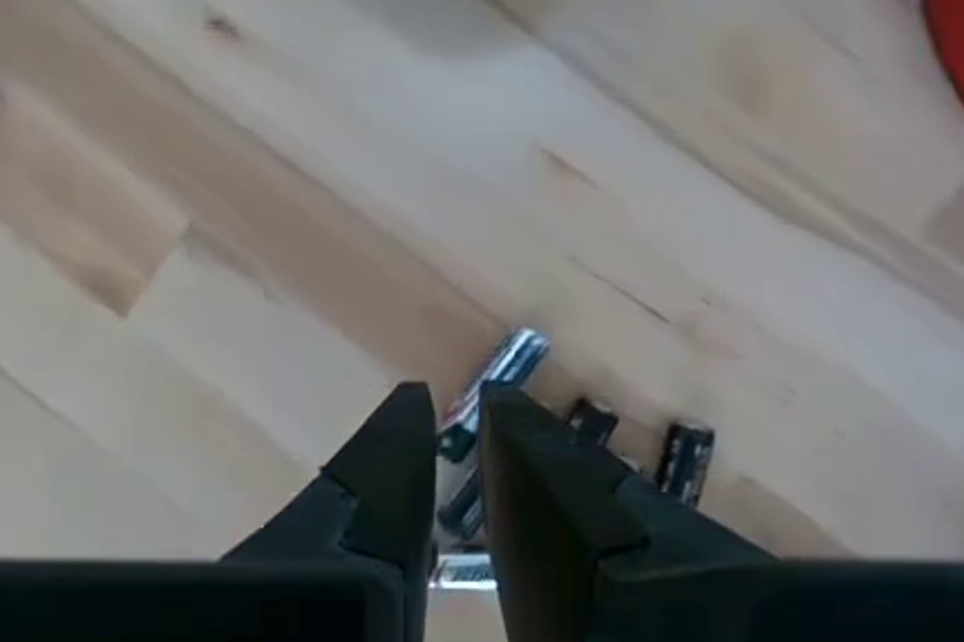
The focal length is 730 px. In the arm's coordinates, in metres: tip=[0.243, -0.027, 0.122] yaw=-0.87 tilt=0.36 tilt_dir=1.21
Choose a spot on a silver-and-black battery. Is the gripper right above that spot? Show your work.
Silver-and-black battery: at (522, 350)
Spot straight below the gripper: (486, 333)
Error right in the image ~ 0.012 m
Error up in the image ~ -0.004 m
Image right, in the arm's axes = (cos(yaw), sin(yaw)) = (cos(-0.87), sin(-0.87)) = (0.645, -0.764)
Image up, in the arm's axes = (-sin(yaw), cos(yaw)) = (0.764, 0.645)
Move = error right * image right + error up * image up = 0.012 * (0.645, -0.764) + (-0.004) * (0.764, 0.645) = (0.005, -0.012) m
New position = tip + move = (0.243, -0.027) + (0.005, -0.012) = (0.248, -0.039) m
Distance to move = sqrt(0.005**2 + (-0.012)**2) = 0.013 m
Lined up (within 0.02 m)? 0.013 < 0.02, so yes
